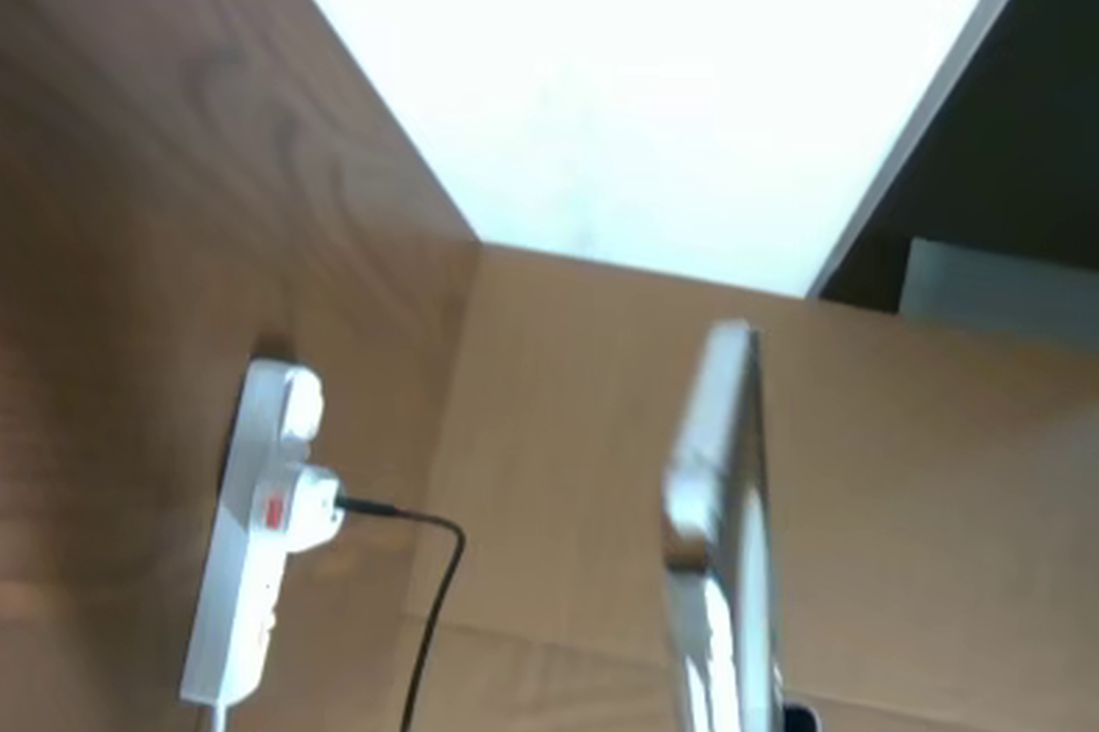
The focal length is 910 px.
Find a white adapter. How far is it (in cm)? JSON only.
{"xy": [281, 517], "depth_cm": 50.4}
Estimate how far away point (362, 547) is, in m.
0.793
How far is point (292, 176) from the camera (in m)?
0.539
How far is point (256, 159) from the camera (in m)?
0.492
